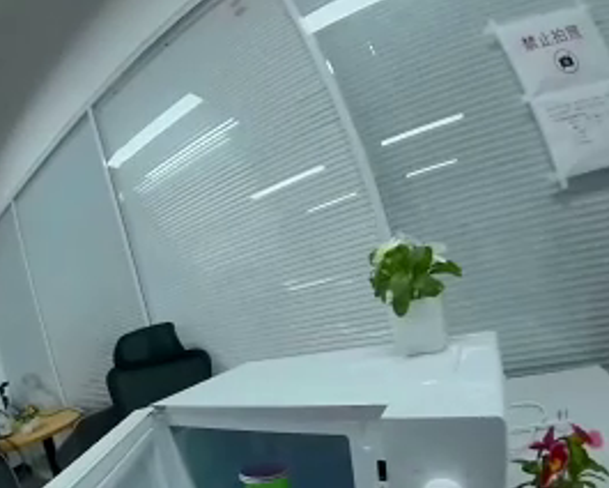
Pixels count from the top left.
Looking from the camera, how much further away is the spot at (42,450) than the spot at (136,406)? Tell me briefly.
0.45 meters, approximately.
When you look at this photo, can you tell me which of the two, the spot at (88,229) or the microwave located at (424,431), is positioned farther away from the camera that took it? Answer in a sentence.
The farther one is the spot at (88,229).
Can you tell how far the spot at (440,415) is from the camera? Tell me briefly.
Depth: 0.27 meters.
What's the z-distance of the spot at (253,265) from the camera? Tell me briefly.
Estimated at 1.37 meters.
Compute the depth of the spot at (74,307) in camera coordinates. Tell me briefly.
1.77 meters, roughly.
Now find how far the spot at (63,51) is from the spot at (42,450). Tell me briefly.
About 2.87 meters.
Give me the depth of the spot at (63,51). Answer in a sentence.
Its depth is about 1.79 meters.
